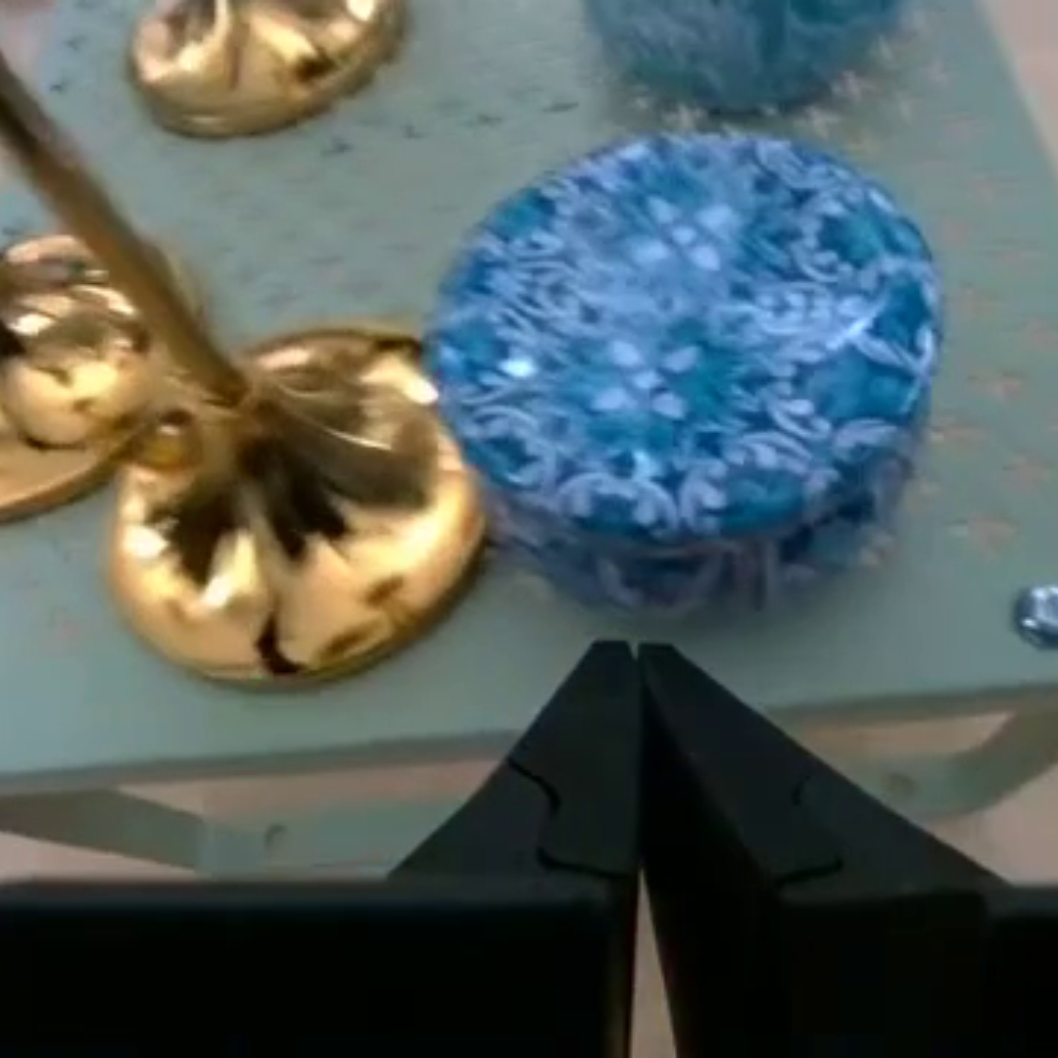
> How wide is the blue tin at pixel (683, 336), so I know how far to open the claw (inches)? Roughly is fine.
Something like 2 in.
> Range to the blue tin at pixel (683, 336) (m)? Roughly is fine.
Roughly 0.11 m.
